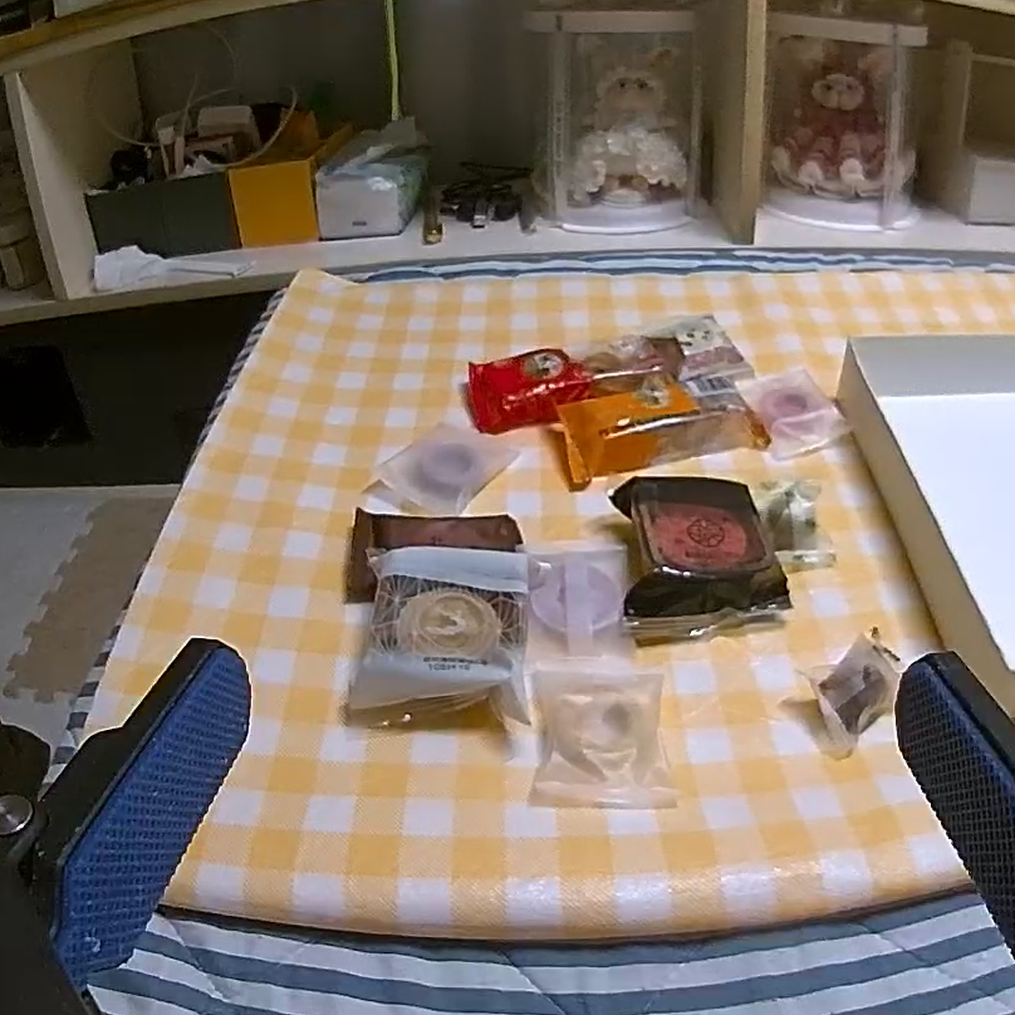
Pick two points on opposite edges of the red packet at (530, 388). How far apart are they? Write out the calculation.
Actual size: about 8.2 cm
Edges: (469, 402), (591, 376)
Size in the image = sqrt((591 - 469)^2 + (402 - 376)^2) = 125 px
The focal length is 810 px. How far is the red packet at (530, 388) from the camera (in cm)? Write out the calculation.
Distance = focal length * actual size / size in the image = 810 * 8.2 / 125 = 53.1 cm
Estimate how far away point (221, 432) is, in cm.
49.7
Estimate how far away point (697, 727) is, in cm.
35.6
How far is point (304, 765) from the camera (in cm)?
32.3
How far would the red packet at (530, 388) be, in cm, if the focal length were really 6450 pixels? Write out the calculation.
Distance = focal length * actual size / size in the image = 6450 * 8.2 / 125 = 423.1 cm
